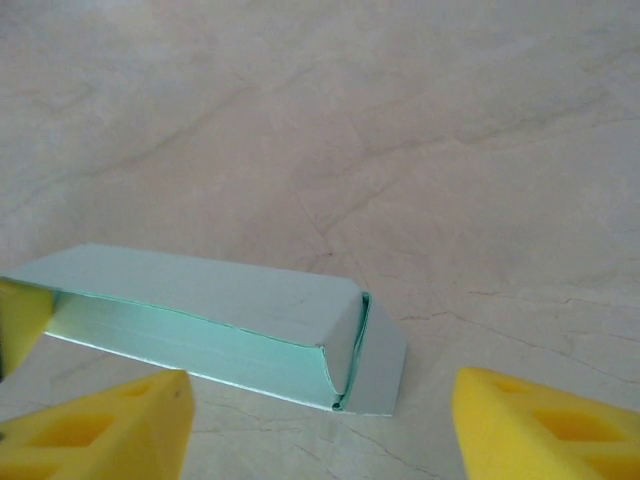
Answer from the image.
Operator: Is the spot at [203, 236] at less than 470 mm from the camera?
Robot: yes
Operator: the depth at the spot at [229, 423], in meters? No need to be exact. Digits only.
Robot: 0.24
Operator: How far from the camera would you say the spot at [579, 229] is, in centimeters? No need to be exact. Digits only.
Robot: 22
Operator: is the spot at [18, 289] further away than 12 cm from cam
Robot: yes
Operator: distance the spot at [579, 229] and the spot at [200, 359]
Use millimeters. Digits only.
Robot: 211
